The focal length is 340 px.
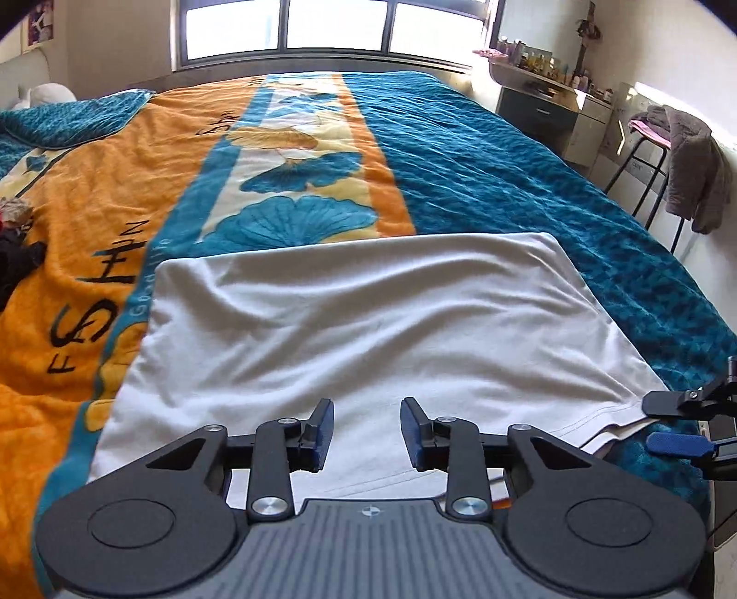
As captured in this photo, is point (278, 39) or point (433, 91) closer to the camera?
point (433, 91)

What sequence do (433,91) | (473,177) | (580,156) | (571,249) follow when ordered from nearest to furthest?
(571,249), (473,177), (433,91), (580,156)

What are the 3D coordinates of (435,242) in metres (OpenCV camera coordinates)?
(0.064, -0.082, 0.337)

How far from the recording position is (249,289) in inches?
11.06

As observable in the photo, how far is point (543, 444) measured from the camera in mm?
83

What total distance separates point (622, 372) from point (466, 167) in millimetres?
438

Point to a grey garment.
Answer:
(691, 175)

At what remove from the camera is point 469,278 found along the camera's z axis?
1.041 feet

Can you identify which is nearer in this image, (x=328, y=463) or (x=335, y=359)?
(x=328, y=463)

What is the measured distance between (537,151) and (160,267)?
69.2 centimetres

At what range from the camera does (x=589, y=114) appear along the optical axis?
1541 millimetres

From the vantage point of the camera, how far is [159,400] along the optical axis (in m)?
0.197

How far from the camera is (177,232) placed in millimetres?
341

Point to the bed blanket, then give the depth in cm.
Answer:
(507,161), 57.9 cm

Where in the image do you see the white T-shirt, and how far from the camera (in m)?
(359,323), 0.272 m

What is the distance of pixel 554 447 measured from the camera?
3.09 inches

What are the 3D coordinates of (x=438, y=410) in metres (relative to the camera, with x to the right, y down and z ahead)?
(0.044, 0.057, 0.219)

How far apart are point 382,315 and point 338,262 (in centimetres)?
7.2

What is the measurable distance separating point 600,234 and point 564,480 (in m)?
0.475

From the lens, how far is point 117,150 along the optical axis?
1.971ft
